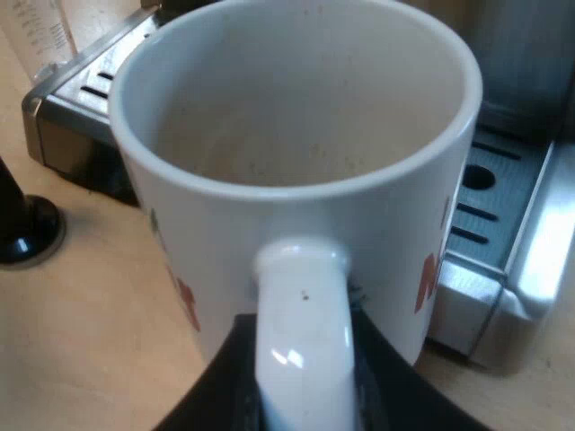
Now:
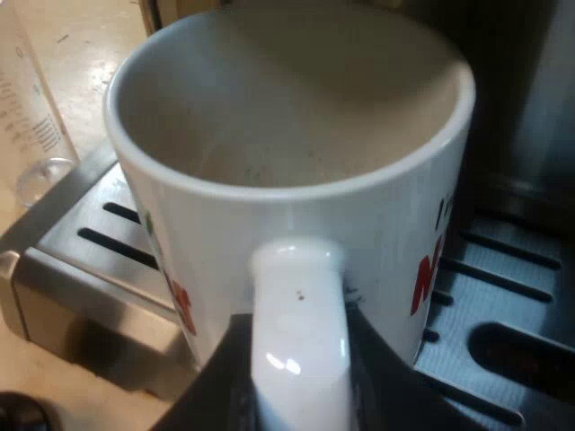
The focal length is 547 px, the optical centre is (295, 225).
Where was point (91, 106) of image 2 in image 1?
[89, 27]
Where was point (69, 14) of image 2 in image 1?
out of view
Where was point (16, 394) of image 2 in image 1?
[39, 197]
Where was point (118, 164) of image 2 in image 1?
[108, 52]
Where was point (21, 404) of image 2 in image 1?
[42, 201]
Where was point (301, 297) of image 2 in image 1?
moved
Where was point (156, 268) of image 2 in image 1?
hidden
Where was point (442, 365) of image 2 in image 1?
hidden
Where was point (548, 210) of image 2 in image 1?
hidden
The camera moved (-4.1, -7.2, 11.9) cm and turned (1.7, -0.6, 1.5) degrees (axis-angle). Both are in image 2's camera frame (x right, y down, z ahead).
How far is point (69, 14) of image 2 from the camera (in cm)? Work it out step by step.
Match in image 1: out of view, so can't triangulate
Depth ≈ 45.3 cm
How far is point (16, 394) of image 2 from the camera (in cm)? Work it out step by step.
Match in image 1: (39, 197)
Lens distortion: small
Without the rotation = (39, 197) rotated by (-1.7, 0.6, -1.5) degrees = (46, 220)
Shift in y = 220 - 394 = -174 px
Pixels from centre = 220 - 225 = -5 px
Depth = (focal length * move down - pixels from centre * move ahead) / shift = (547 * (-7.2) - (-5) * 11.9) / (-174) = (-3938.4 - (-59.5)) / (-174) = -3878.9 / (-174) = 22.3 cm
